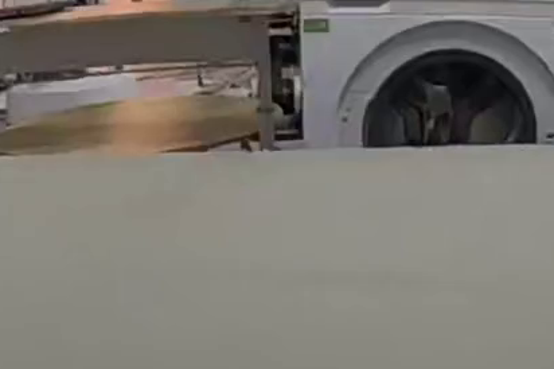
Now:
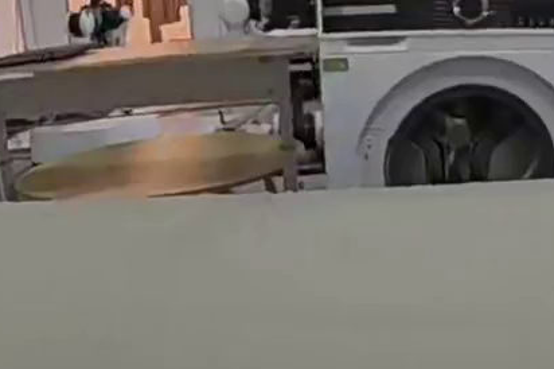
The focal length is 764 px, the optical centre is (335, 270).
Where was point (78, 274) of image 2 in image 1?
[48, 229]
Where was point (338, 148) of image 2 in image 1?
[316, 113]
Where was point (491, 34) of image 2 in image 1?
out of view
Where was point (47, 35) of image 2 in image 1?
out of view
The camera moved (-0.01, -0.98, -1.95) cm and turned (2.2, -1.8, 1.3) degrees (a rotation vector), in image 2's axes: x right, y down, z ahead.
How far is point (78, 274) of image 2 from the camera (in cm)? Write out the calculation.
In image 1: (48, 229)
Lens distortion: too large to triangulate
Depth ≈ 75.8 cm
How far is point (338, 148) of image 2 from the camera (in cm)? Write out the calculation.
In image 1: (316, 113)
Lens distortion: small
Corrected for the turn = (316, 113) rotated by (-2.2, 1.8, -1.3) degrees = (337, 144)
Parallax in y = 144 - 148 = -4 px, too small to triangulate
Depth ≈ 150.5 cm
